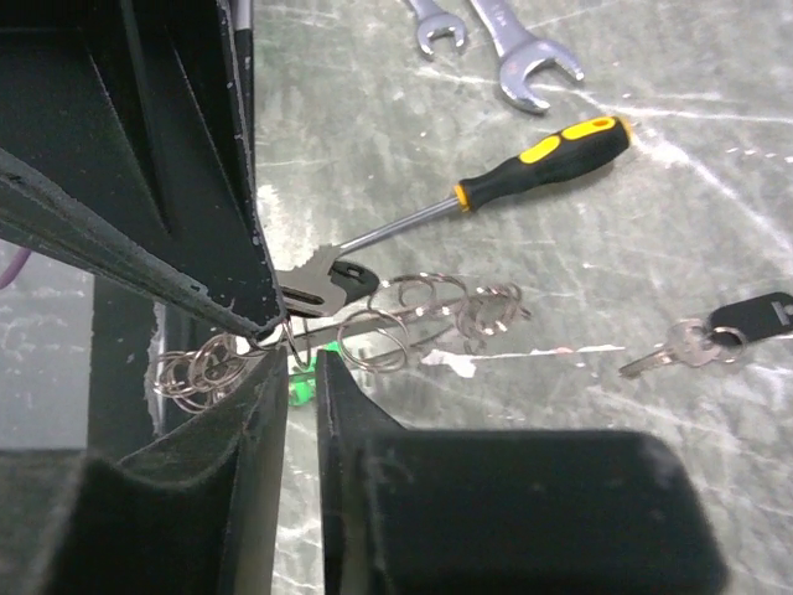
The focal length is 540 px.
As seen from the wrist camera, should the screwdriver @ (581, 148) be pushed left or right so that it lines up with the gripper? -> Left.
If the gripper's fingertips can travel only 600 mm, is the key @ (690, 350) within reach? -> Yes.
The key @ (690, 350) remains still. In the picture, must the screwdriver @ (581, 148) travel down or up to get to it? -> Down.
